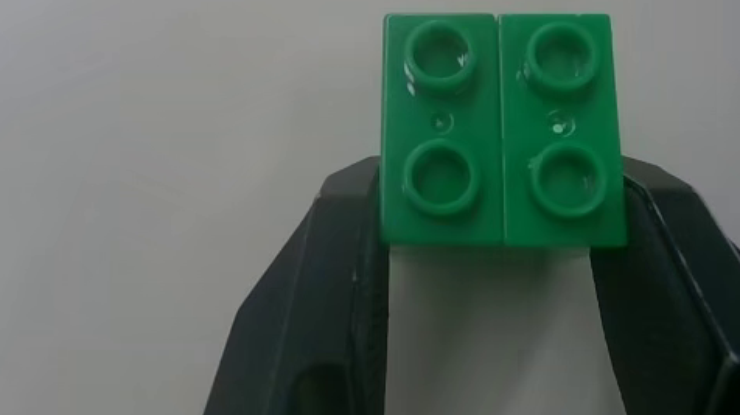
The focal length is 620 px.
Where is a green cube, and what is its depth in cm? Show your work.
Location: (440, 153)
Edges: (442, 16), (442, 244)
Size in the image = 244 - 16 = 228 px
Actual size ~ 3.1 cm
Distance = focal length * actual size / size in the image = 620 * 3.1 / 228 = 8.4 cm
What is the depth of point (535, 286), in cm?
9.9
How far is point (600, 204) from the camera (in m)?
0.080
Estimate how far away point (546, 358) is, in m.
0.096
